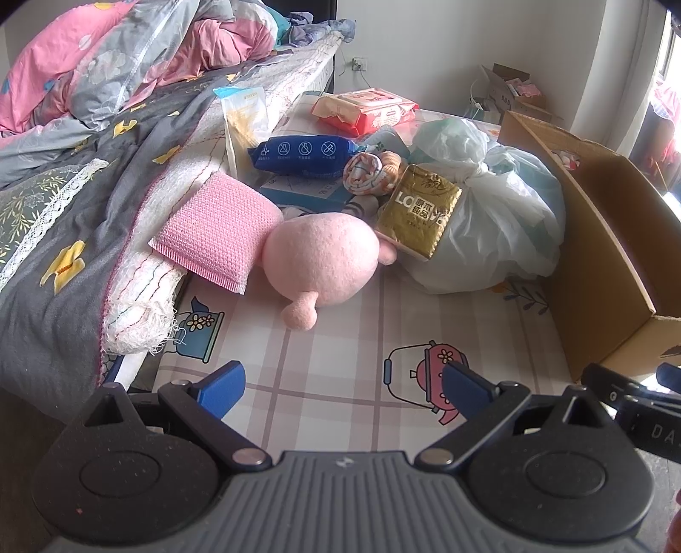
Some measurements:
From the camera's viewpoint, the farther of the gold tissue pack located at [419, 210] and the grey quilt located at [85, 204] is the grey quilt.
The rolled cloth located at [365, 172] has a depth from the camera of 30 cm.
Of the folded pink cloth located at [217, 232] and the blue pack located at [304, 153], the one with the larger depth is the blue pack.
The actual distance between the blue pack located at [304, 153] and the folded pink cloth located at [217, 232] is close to 14 cm.
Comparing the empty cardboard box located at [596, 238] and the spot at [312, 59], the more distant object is the spot at [312, 59].
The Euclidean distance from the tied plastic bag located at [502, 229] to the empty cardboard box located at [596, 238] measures 10 cm.
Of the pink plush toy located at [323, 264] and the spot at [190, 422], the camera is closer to the spot at [190, 422].
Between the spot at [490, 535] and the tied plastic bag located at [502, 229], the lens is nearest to the spot at [490, 535].
